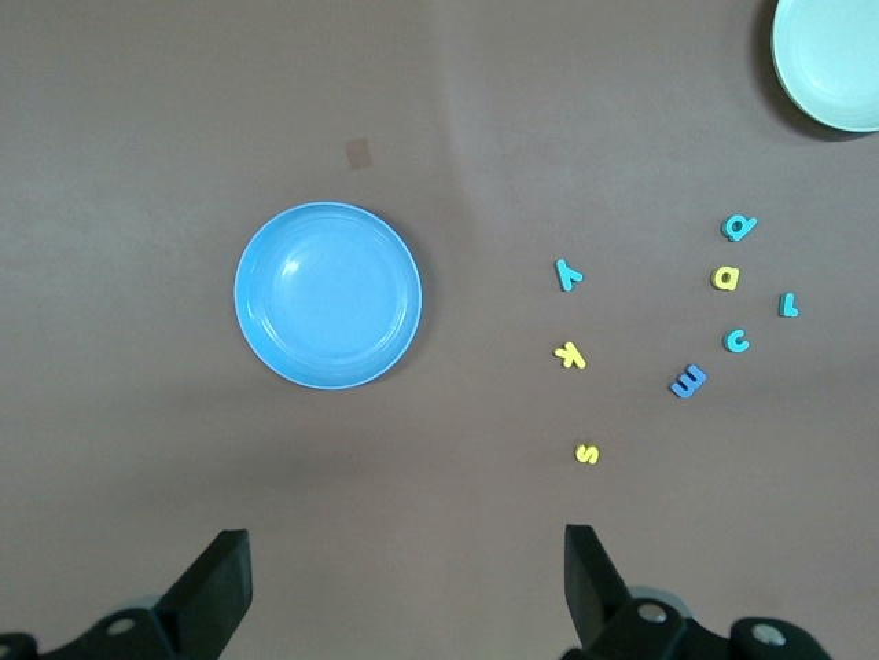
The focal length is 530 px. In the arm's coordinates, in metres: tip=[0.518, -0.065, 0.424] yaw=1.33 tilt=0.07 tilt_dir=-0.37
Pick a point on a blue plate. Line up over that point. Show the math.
Blue plate: pixel (327, 285)
Where the gripper would land: (438, 331)
Error right in the image ≈ -0.118 m
Error up in the image ≈ 0.054 m
Image right, in the arm's axes = (cos(yaw), sin(yaw)) = (cos(1.33), sin(1.33)) = (0.238, 0.971)
Image up, in the arm's axes = (-sin(yaw), cos(yaw)) = (-0.971, 0.238)
Move = error right × image right + error up × image up = -0.118 × (0.238, 0.971) + 0.054 × (-0.971, 0.238) = (-0.081, -0.102) m
Target = tip + move = (0.518, -0.065) + (-0.081, -0.102) = (0.437, -0.167) m
Distance to move = √((-0.081)² + (-0.102)²) = 0.130 m
Lined up before moving (within 0.02 m)? 0.130 ≥ 0.02, so no
